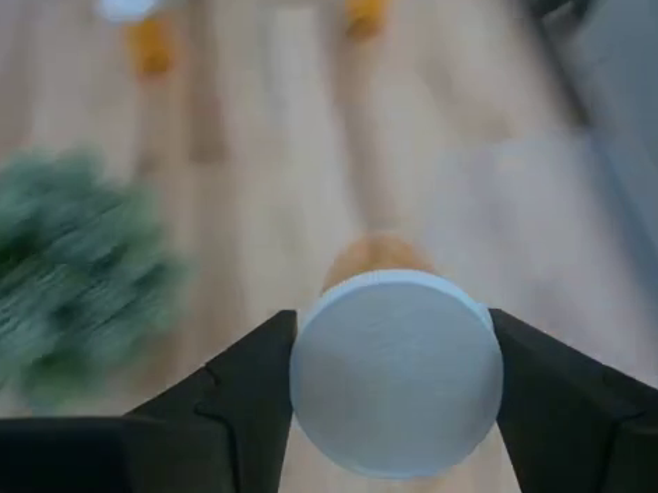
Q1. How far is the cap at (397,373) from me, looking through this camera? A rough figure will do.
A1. 9 centimeters.

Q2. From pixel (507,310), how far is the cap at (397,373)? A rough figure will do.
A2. 29 centimeters.

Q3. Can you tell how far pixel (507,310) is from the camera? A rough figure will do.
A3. 35 centimeters.

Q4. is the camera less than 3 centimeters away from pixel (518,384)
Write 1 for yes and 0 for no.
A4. 0

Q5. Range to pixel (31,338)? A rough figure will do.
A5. 21 centimeters.

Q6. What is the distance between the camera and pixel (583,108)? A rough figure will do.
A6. 43 centimeters.

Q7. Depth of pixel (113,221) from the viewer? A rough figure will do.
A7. 23 centimeters.

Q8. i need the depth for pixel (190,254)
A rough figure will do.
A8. 36 centimeters.

